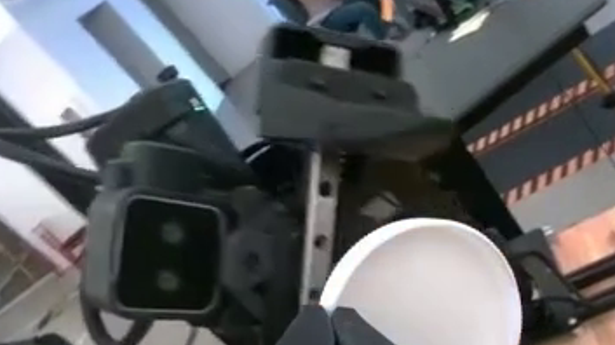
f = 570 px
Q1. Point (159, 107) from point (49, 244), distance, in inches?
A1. Roughly 189.3 in in a straight line.

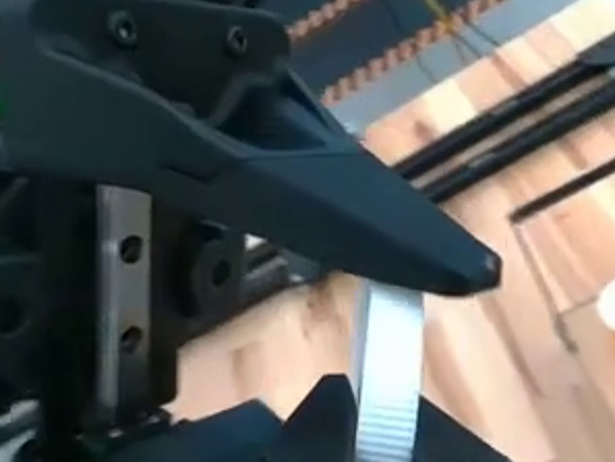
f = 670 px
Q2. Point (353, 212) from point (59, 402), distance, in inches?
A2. Roughly 3.3 in in a straight line.

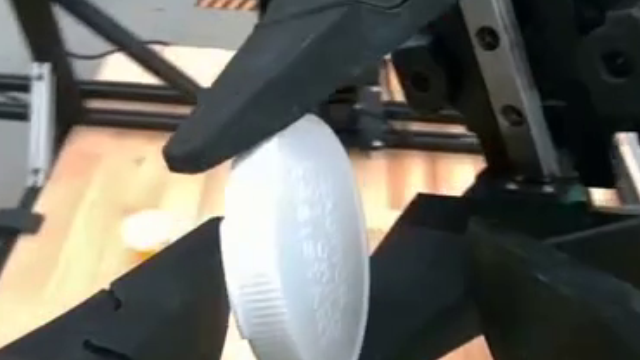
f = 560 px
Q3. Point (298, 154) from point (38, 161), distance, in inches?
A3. Roughly 27.4 in in a straight line.

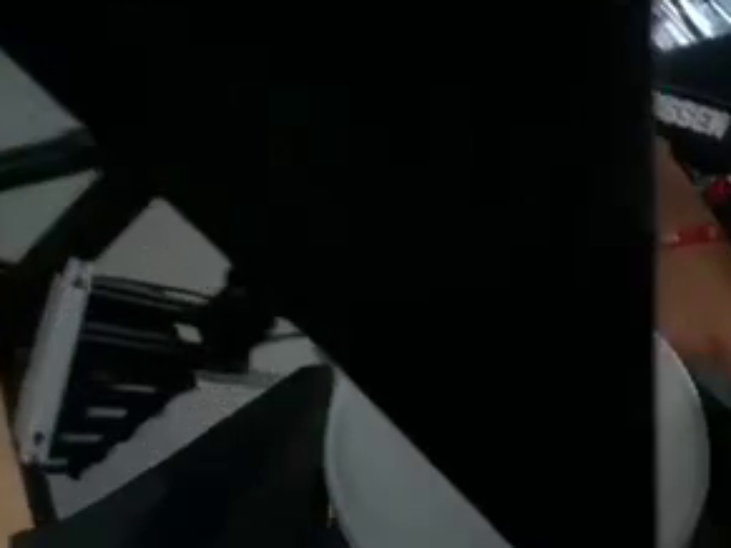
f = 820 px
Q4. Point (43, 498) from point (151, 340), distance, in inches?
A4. Roughly 8.2 in in a straight line.

